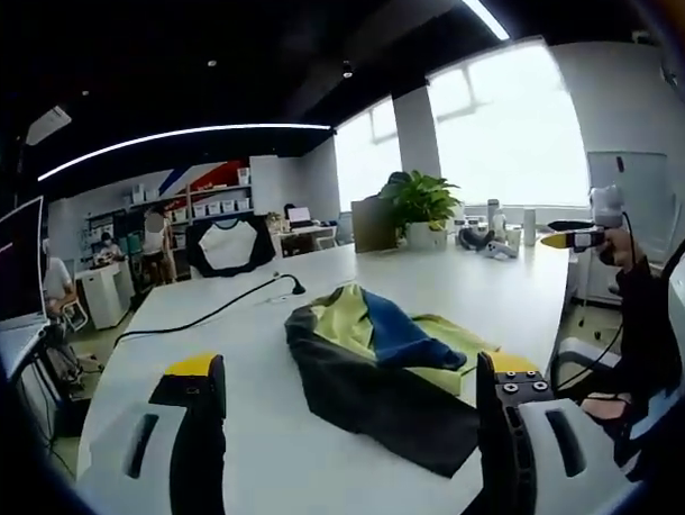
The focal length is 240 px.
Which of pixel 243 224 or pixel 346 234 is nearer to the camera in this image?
pixel 243 224

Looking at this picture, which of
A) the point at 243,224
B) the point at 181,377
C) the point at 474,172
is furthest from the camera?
the point at 474,172

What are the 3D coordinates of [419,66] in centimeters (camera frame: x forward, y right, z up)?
(217.5, 95.9, 244.3)

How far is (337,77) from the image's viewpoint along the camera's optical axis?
2.490 meters

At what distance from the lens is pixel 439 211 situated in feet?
3.280

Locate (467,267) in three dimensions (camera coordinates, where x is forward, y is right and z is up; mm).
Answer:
(689, 405, -33)

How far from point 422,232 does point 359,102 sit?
11.175ft

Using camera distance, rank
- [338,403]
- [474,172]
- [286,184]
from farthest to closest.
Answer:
[286,184] > [474,172] > [338,403]

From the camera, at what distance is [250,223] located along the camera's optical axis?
4.008ft

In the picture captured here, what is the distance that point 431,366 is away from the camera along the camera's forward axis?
249 mm

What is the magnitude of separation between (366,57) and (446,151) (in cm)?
152.7

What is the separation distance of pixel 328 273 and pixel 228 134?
4602 millimetres

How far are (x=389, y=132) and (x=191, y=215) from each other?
4116 mm

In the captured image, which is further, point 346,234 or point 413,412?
point 346,234

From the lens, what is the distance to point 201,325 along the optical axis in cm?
47.1

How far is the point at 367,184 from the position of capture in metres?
3.862

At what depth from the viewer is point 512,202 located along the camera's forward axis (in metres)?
1.937

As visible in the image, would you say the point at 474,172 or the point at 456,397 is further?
the point at 474,172

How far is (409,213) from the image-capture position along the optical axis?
1005mm

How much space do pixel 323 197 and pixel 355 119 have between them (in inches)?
74.15

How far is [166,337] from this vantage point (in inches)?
15.70

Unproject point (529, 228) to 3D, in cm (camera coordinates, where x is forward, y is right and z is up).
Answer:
(83.3, 86.1, 12.7)

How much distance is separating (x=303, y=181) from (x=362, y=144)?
7.349 ft
